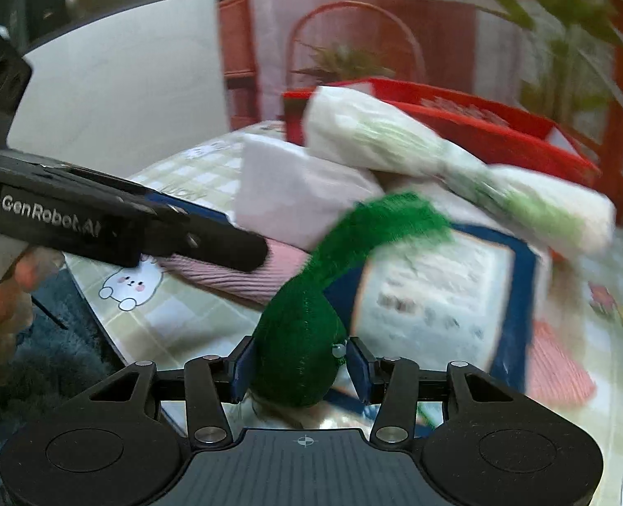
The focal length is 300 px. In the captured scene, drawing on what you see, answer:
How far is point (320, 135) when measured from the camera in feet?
0.72

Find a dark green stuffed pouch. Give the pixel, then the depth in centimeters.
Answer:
[300,347], 13.0 centimeters

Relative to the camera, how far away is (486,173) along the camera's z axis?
189mm

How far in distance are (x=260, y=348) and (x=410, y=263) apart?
0.336 ft

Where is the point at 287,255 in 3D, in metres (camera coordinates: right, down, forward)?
(-0.019, 0.002, 0.250)

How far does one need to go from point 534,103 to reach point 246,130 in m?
0.62

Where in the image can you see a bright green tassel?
(391, 219)

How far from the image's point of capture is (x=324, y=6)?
1.982 ft

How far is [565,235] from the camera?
0.16 metres

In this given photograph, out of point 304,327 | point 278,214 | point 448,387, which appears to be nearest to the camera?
point 448,387

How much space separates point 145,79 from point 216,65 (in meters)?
0.29

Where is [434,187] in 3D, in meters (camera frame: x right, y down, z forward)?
(0.092, -0.050, 0.215)

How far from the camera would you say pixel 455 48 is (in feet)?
1.57

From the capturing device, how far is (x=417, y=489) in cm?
3.9

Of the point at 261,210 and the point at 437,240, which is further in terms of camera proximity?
the point at 261,210

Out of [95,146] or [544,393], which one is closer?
[544,393]

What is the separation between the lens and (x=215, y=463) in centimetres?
4.5

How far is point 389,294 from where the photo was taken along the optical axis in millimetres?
177

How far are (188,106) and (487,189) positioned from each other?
1.22m
